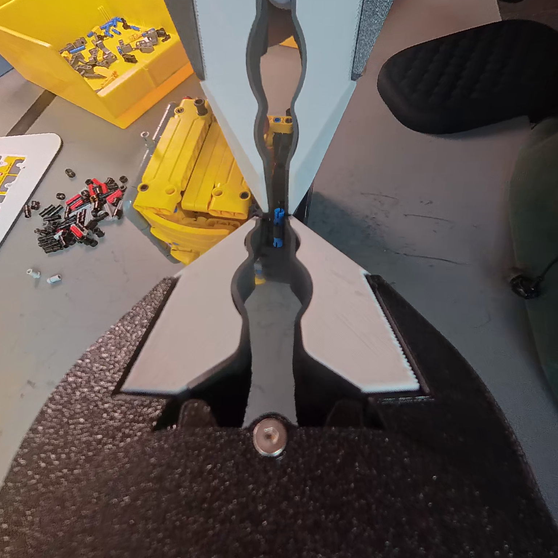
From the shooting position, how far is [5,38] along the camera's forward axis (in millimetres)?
299

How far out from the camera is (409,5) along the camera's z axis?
0.357 meters

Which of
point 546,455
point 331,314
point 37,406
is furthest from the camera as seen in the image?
point 37,406

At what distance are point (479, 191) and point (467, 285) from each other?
0.286 feet

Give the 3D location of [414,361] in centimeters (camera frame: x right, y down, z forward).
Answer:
(3.2, 1.9, 7.2)

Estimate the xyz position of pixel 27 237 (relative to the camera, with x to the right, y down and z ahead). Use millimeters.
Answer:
(-256, -44, 293)

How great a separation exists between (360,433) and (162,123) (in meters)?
0.206

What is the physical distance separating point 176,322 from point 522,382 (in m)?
0.206

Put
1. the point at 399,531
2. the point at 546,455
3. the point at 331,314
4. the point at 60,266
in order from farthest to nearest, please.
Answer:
the point at 60,266
the point at 546,455
the point at 331,314
the point at 399,531

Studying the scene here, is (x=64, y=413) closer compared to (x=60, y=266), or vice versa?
(x=64, y=413)

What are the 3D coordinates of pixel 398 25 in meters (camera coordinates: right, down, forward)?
(0.151, -0.323, 0.342)

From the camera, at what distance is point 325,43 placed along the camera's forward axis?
10.4 centimetres

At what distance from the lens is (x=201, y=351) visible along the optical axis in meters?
0.074

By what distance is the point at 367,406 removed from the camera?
2.57 inches

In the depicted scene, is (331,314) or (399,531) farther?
(331,314)

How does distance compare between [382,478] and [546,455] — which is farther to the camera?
[546,455]

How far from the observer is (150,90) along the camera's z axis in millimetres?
322

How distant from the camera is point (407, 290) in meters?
0.214

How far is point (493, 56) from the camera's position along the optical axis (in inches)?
10.48

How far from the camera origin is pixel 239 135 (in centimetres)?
12.3

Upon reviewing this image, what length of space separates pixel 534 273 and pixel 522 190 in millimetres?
71

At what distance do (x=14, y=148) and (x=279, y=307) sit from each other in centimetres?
40.5

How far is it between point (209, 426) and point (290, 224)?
0.087 m
